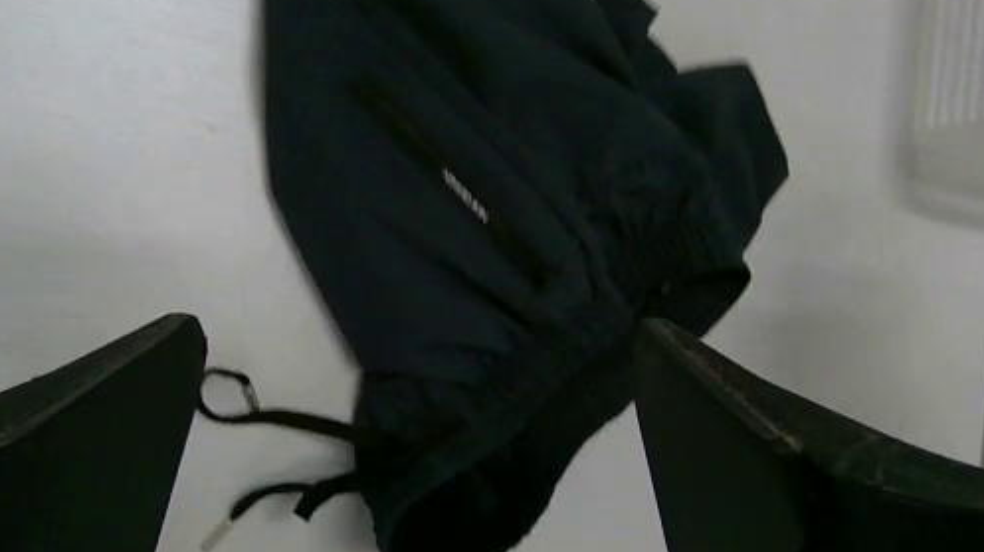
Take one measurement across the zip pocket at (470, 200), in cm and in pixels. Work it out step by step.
Physical size ≈ 16.0 cm
Edges: (360, 84), (548, 282)
Size in pixels = √((548 - 360)² + (282 - 84)²) = 273 px
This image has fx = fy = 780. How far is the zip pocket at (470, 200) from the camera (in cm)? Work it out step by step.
Distance from the camera = focal length · physical size / size in pixels = 780 · 16.0 / 273 = 45.7 cm
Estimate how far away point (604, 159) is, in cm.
50.1
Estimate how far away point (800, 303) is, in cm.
63.4
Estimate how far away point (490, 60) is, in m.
0.456
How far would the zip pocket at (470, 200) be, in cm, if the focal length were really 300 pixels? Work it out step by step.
Distance from the camera = focal length · physical size / size in pixels = 300 · 16.0 / 273 = 17.6 cm
